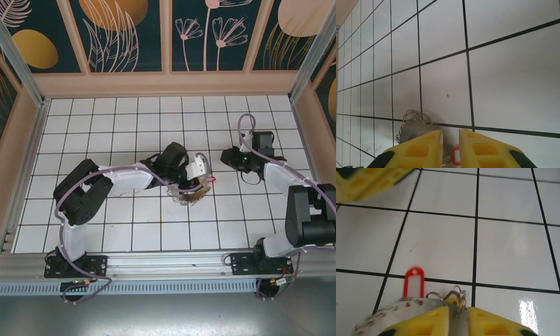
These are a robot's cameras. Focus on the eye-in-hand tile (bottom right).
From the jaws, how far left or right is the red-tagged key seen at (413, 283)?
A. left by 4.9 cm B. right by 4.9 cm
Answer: A.
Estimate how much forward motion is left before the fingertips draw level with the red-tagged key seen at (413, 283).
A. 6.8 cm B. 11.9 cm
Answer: A.
